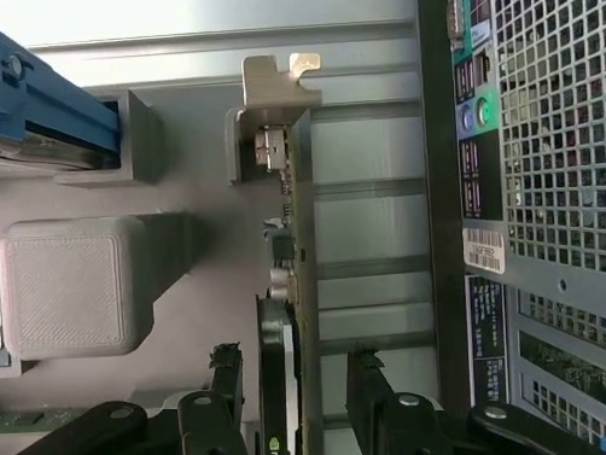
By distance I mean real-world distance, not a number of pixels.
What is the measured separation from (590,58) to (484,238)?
90 mm

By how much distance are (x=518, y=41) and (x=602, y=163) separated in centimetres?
6.2

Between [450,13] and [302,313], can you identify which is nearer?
[302,313]

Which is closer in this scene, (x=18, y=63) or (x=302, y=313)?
(x=18, y=63)

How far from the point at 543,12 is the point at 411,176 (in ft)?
0.323

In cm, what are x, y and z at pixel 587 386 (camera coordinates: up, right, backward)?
(-5.8, 10.4, -18.1)

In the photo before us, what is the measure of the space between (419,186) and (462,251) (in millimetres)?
39

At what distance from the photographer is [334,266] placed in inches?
9.72

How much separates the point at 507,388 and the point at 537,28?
0.164m

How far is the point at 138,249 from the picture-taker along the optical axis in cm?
10.0

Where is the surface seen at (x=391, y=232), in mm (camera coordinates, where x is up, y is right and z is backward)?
(-2, 45, -248)

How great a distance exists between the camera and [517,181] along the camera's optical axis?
0.605ft

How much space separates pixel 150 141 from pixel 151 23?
0.065 meters

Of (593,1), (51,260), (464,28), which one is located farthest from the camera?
(464,28)

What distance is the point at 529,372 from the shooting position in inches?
8.76

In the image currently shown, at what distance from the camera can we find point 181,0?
23.2cm

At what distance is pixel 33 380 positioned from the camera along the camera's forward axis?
0.746 ft

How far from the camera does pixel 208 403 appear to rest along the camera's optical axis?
10.2cm

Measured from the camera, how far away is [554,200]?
0.529 feet

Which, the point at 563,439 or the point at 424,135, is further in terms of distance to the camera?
the point at 424,135

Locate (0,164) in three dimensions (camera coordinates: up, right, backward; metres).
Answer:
(0.021, -0.101, -0.150)

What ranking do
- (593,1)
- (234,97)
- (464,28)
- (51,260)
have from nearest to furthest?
(51,260), (593,1), (464,28), (234,97)

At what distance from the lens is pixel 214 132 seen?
0.764 feet
